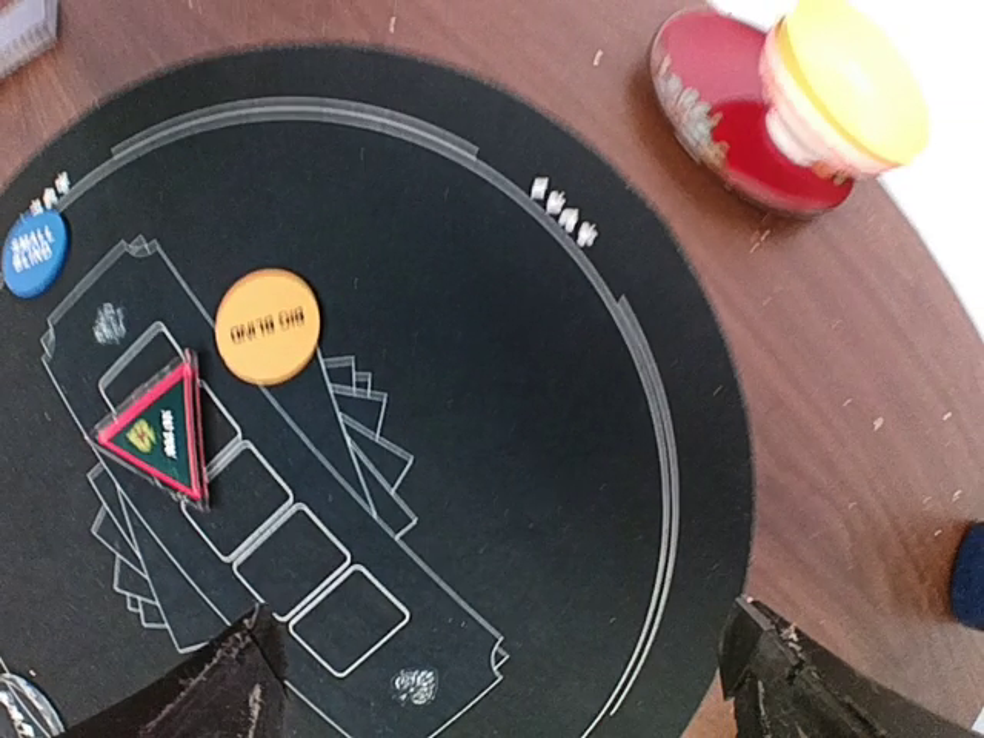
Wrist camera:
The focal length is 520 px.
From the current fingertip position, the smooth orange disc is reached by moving 10.4 centimetres to the left, 1.8 centimetres up and 14.1 centimetres forward.
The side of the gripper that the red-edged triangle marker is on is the left.
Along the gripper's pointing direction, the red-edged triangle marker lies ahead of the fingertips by 10.4 centimetres.
